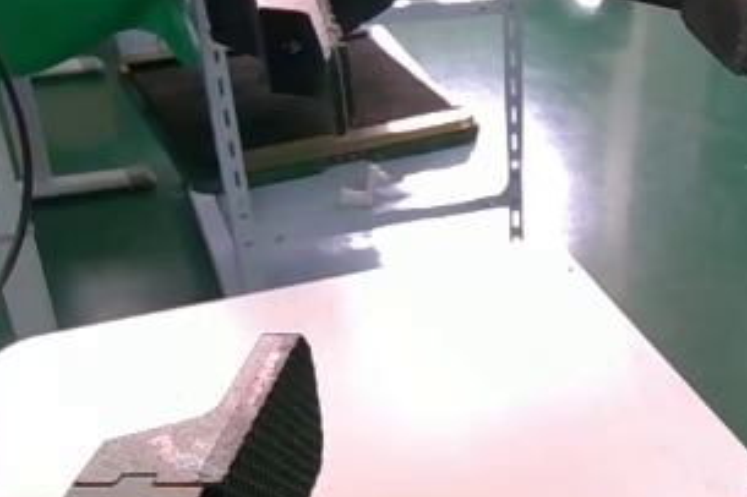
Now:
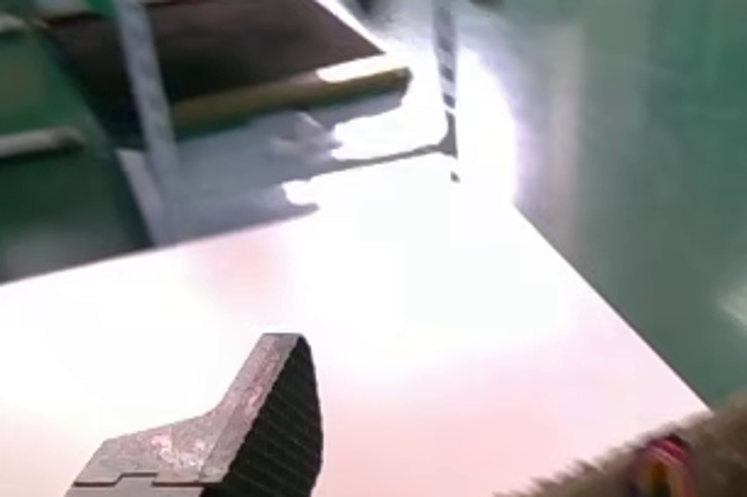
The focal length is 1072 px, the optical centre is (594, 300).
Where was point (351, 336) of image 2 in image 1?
[410, 385]
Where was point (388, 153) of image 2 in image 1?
[452, 203]
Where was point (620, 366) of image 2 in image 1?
[677, 422]
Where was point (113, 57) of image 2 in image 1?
[196, 105]
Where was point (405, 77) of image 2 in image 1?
[471, 130]
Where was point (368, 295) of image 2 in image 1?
[439, 349]
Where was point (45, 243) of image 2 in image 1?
[118, 278]
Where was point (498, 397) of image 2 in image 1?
[564, 456]
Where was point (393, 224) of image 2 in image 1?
[463, 279]
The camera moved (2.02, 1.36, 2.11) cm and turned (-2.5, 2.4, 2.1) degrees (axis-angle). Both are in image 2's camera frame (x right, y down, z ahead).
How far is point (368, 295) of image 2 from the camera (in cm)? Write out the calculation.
In image 1: (439, 349)
Lens distortion: small
With the camera's turn undone = (439, 349) rotated by (2.5, -2.4, -2.1) degrees = (394, 309)
Shift in x = 394 - 368 = 26 px
Pixels from centre = 394 - 594 = -200 px
Depth = (focal length · move right - pixels from centre · move ahead) / shift = (1072 · 2.02 - (-200) · 2.11) / 26 = (2165.44 - (-422)) / 26 = 2587.44 / 26 = 99.5 cm
